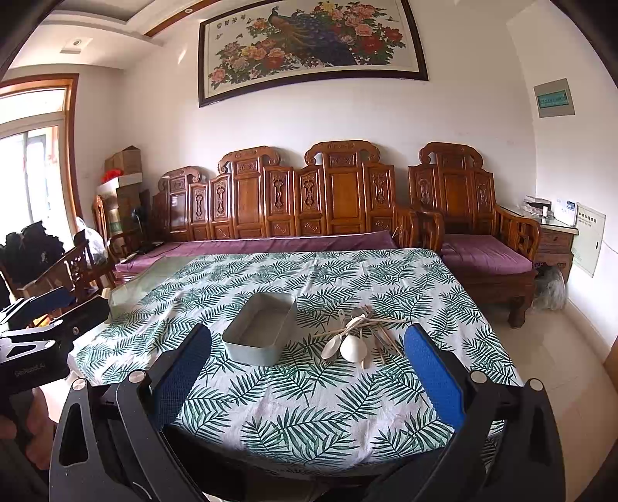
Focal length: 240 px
### The surface at (360, 289) and the surface at (284, 205): which of them is farther from the lens?
1) the surface at (284, 205) 2) the surface at (360, 289)
1

### please estimate depth for the surface at (437, 164)
1) 3.666 m 2) 2.246 m 3) 5.983 m 4) 1.376 m
4

### how far away is the surface at (185, 411) from the camera in this shot
1) 0.492 m 2) 0.328 m
2

### Which lies at a shorter distance from the camera: the surface at (384, 308) or the surface at (116, 298)?
1) the surface at (116, 298) 2) the surface at (384, 308)
2

